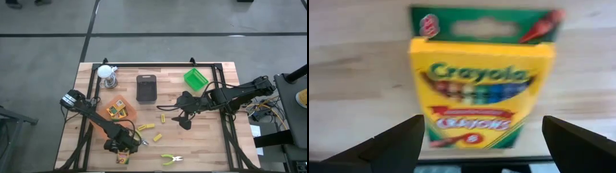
Prompt: Range to the yellow-and-green cardboard crayon box at 481,92? Answer in inches.
Response: 4.0 inches

Prompt: What's the camera depth reading for the point at 550,54? Answer in inches.
Response: 3.4 inches

Prompt: The point at 475,39 vs the point at 385,154: is the first one farther from the camera? Write 1 for yes and 0 for no.
Response: 1

Prompt: Check which of the point at 339,134 and the point at 509,131 is farther from the camera.
Response: The point at 339,134

